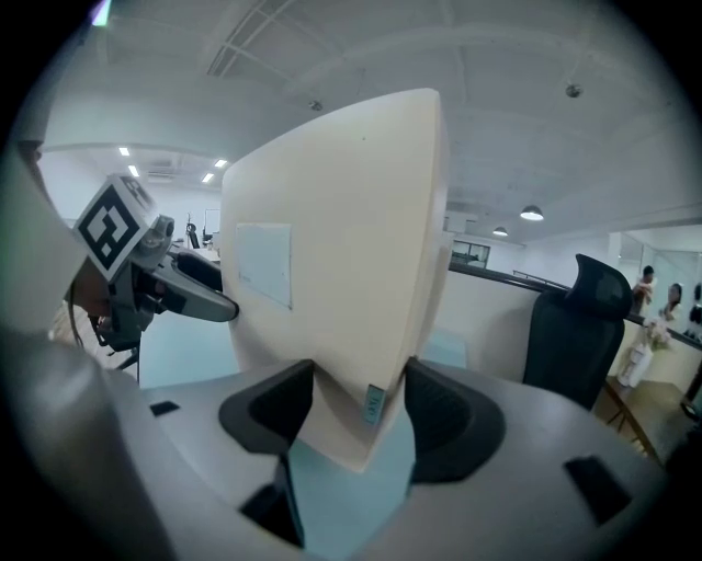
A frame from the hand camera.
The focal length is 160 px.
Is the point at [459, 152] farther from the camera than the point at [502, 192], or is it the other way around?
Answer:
The point at [502, 192]
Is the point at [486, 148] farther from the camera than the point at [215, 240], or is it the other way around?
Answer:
The point at [486, 148]
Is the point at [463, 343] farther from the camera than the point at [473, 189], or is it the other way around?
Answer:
The point at [473, 189]
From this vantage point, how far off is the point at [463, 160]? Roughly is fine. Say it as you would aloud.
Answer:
Three hundred three centimetres
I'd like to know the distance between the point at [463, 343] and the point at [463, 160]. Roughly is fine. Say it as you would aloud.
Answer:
Four hundred forty-three centimetres
